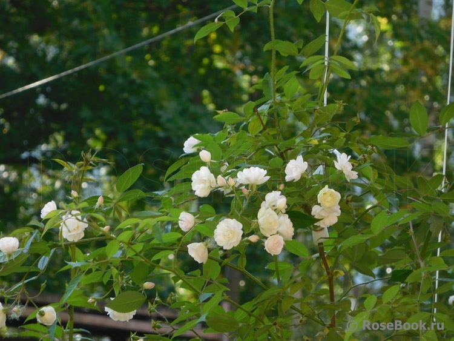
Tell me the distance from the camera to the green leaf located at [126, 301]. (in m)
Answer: 1.28 meters.
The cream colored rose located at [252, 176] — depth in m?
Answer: 1.29 meters.
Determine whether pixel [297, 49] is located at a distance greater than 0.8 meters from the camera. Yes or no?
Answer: Yes.
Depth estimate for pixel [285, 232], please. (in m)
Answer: 1.28 meters.
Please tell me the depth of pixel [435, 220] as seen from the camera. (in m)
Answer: 1.31 meters.
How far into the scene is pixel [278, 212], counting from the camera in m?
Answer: 1.29 meters.
